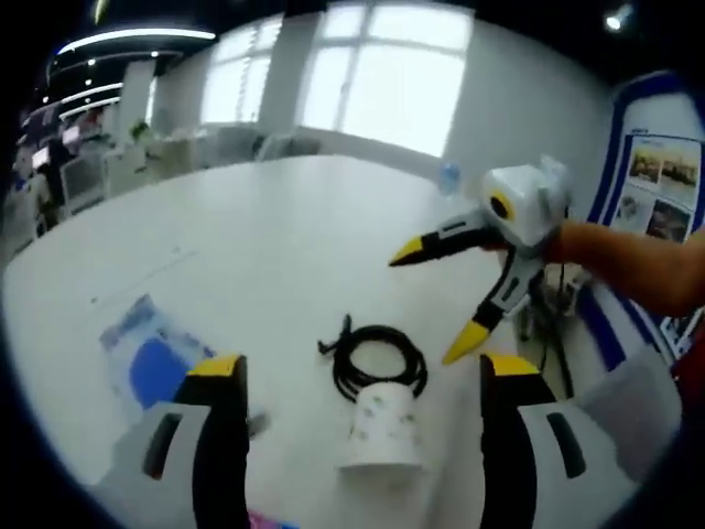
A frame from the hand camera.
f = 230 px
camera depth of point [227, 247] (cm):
37.8
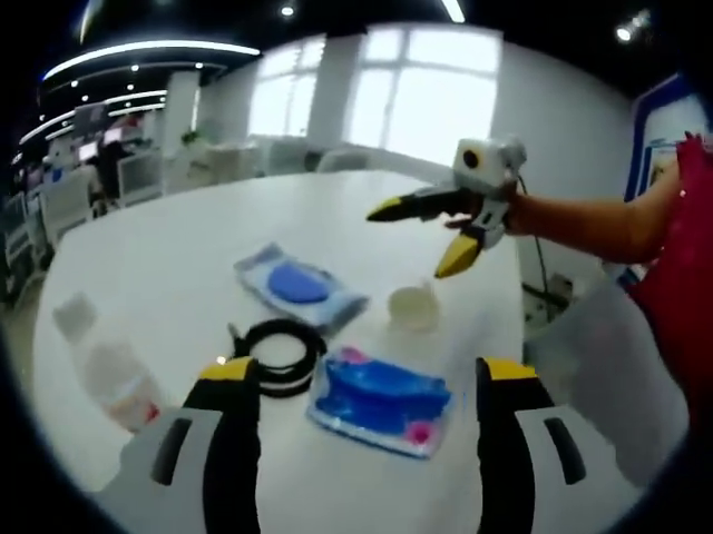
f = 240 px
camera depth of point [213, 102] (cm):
358.7
